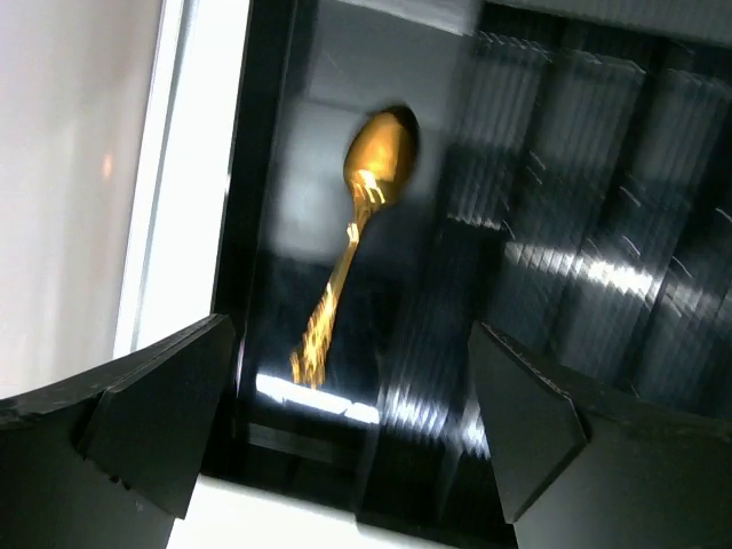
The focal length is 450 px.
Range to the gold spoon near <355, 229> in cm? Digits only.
23.9
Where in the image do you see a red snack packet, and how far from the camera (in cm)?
Red snack packet not visible
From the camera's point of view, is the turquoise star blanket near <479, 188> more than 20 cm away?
Not in frame
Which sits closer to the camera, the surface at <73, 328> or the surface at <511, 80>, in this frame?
surface at <511, 80>
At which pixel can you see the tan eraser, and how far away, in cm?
No tan eraser visible
